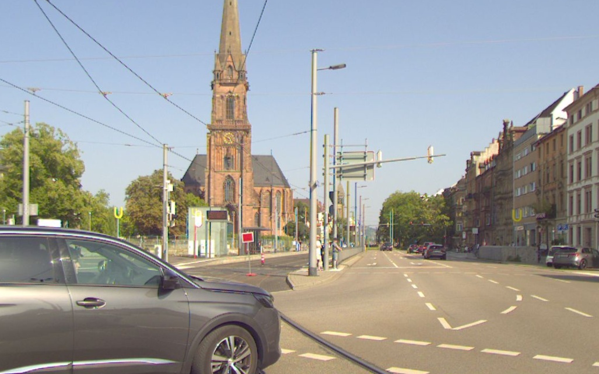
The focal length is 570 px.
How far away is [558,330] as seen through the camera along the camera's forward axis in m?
8.06

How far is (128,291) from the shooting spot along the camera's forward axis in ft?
16.3

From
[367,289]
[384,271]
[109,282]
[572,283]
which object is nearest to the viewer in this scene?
[109,282]

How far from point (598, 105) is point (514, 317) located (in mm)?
58108

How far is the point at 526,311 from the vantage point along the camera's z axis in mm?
9796

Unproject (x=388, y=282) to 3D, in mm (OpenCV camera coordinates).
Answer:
(2475, 2571, 16020)

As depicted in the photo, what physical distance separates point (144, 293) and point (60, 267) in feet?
2.49

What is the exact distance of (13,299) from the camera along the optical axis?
4384 mm

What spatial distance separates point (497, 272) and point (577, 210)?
1966 inches

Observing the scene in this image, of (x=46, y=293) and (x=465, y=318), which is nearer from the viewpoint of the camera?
(x=46, y=293)

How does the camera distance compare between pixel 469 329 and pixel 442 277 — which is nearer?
pixel 469 329

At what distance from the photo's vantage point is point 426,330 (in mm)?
8235

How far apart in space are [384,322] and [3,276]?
5.88 meters

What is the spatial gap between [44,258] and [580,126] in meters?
68.6

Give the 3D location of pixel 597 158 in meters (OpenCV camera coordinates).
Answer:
(30.14, -2.68, 60.69)

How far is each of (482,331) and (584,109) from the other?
62752 mm

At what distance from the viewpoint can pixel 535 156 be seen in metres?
81.6

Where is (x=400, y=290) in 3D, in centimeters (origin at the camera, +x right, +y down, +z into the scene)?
(243, 241, 1389)

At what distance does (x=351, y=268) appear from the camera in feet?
73.8

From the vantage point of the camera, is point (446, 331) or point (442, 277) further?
point (442, 277)

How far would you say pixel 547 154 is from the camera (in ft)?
250

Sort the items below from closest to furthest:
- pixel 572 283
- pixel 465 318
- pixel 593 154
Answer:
pixel 465 318, pixel 572 283, pixel 593 154

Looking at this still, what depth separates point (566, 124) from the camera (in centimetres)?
6974
